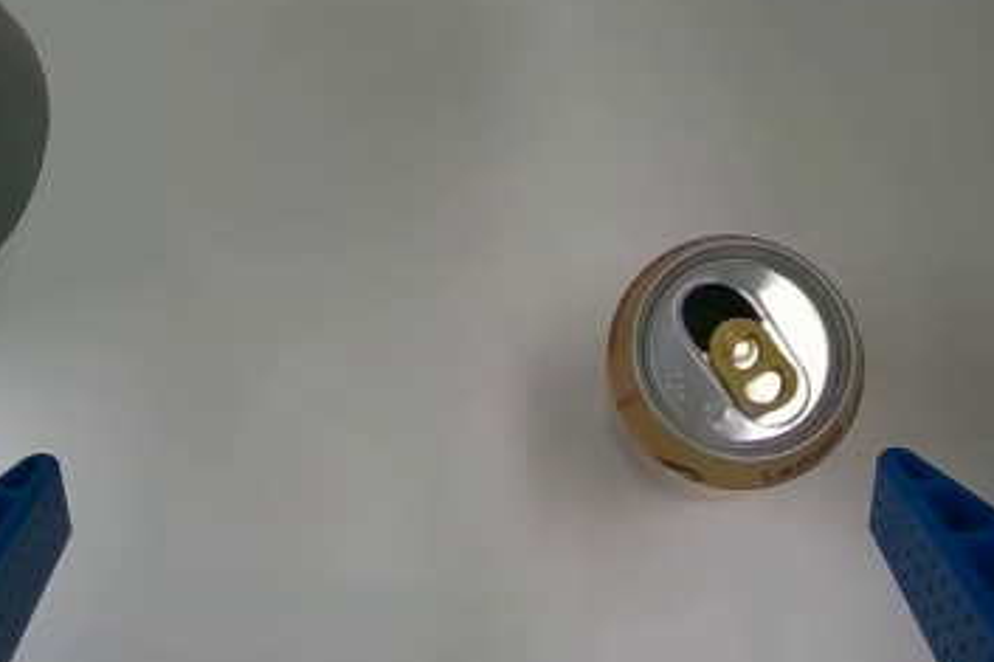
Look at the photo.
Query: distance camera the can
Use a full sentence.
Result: The can sits 27.6 centimeters from the camera.
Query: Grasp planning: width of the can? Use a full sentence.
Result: The breadth of the can is about 6.3 centimeters.
